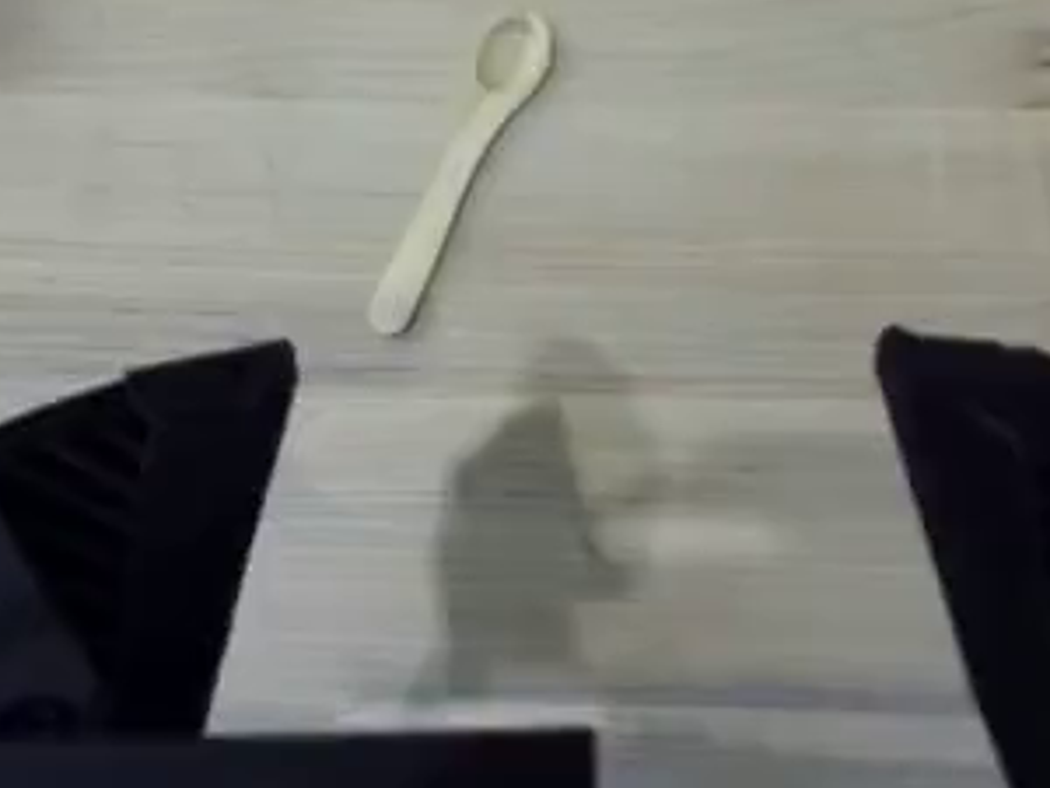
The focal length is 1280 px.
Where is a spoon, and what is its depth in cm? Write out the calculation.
Pixel: (516, 47)
Opposite edges: (379, 332), (537, 15)
Span in the image = sqrt((537 - 379)**2 + (332 - 15)**2) = 354 px
True span ~ 11.1 cm
Distance = focal length * true span / span in the image = 1280 * 11.1 / 354 = 40.1 cm
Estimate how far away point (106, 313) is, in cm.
39.5
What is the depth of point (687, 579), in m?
0.371
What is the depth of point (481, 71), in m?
0.405
